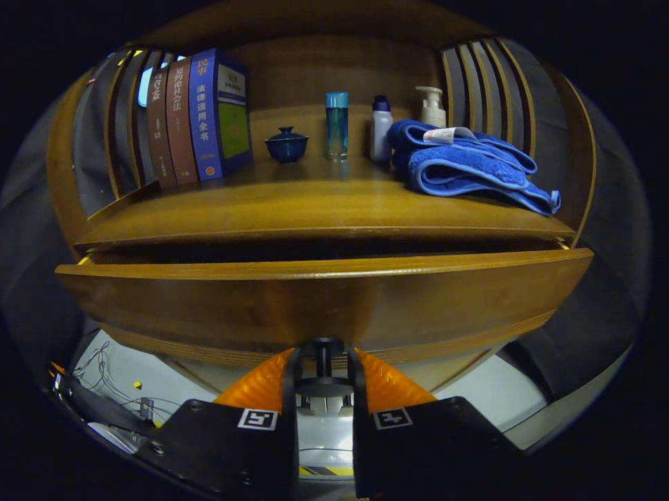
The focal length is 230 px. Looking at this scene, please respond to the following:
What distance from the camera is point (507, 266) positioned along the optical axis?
0.096 metres

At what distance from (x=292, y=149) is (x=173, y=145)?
0.185m

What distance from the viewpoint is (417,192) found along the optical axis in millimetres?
184

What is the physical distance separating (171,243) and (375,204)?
14.3cm

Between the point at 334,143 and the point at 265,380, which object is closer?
the point at 265,380

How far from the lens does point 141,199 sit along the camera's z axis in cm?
22.8

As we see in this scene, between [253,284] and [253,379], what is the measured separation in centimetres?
5.4

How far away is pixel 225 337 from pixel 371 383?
9.1cm

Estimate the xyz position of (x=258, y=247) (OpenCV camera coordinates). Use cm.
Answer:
(-4.3, -0.2, 12.4)

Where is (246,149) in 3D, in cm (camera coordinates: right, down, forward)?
(-16.4, -22.3, 37.0)

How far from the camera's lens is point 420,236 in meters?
0.125

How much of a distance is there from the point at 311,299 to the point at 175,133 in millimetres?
331

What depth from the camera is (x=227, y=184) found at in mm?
233

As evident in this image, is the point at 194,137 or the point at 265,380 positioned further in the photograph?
the point at 194,137

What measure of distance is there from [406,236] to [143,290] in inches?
6.16

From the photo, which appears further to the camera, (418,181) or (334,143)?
(334,143)

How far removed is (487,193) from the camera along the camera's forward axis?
182mm

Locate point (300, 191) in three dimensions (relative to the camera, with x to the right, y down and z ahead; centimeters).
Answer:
(-2.8, -5.8, 18.7)

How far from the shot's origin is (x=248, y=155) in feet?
1.257

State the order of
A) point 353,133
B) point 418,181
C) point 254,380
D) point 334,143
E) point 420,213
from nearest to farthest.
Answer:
point 254,380 → point 420,213 → point 418,181 → point 334,143 → point 353,133

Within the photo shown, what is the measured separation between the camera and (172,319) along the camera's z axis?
0.357ft

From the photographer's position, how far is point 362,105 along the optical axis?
1.152 ft

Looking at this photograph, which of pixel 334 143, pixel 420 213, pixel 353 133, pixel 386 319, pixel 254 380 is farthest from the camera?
pixel 353 133
